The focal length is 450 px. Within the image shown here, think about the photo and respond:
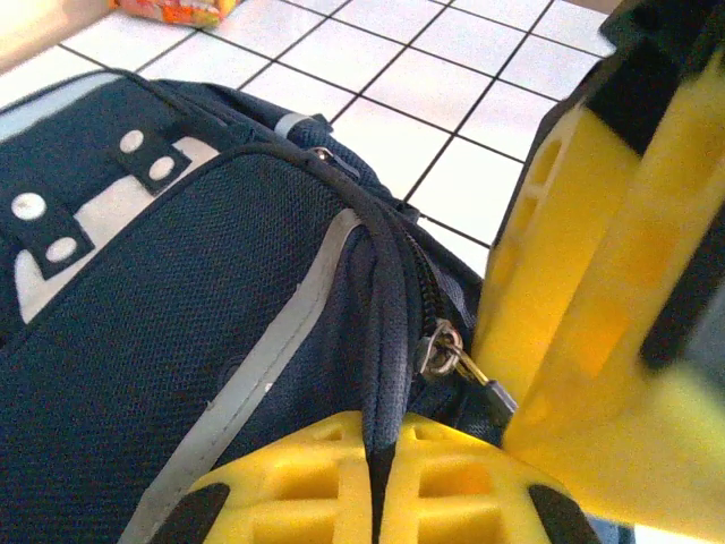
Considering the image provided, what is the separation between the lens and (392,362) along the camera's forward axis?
0.085m

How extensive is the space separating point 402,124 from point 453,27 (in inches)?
7.01

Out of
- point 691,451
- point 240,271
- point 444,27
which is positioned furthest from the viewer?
point 444,27

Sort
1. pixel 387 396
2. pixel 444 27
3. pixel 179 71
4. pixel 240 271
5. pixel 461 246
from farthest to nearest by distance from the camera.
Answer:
1. pixel 444 27
2. pixel 179 71
3. pixel 461 246
4. pixel 240 271
5. pixel 387 396

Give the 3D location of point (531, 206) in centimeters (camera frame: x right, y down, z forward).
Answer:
(3.9, -1.5, 10.1)

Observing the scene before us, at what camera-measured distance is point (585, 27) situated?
50.5 centimetres

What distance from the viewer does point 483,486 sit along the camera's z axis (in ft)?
0.216

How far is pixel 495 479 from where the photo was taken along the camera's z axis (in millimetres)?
66

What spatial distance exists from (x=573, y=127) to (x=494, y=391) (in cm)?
5.7

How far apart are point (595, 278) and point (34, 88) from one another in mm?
519

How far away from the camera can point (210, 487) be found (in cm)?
6.3

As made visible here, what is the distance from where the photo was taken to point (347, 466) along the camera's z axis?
0.229 ft

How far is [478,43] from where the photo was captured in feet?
1.572

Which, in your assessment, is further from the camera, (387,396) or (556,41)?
(556,41)

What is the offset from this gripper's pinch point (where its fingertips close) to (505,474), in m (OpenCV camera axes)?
(0.020, -0.004, -0.027)

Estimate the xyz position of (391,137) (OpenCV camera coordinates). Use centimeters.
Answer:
(2.7, -12.1, 39.5)

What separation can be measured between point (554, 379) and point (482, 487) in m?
0.019

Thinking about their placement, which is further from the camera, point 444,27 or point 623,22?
point 444,27

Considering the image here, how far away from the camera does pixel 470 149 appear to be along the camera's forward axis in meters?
0.391

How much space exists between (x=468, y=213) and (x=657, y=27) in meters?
0.267

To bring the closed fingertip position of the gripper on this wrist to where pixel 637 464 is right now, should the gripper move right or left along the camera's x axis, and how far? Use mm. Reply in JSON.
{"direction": "right", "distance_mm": 31}

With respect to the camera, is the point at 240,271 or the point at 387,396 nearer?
the point at 387,396

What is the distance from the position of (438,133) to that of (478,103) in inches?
2.40

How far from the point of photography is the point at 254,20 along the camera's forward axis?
48.8cm

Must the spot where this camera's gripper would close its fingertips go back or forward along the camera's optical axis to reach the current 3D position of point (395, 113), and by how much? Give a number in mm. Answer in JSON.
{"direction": "forward", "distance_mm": 319}

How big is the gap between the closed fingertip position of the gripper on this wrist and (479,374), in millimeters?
28

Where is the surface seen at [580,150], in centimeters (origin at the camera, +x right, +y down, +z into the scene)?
(4.4, -2.5, 8.8)
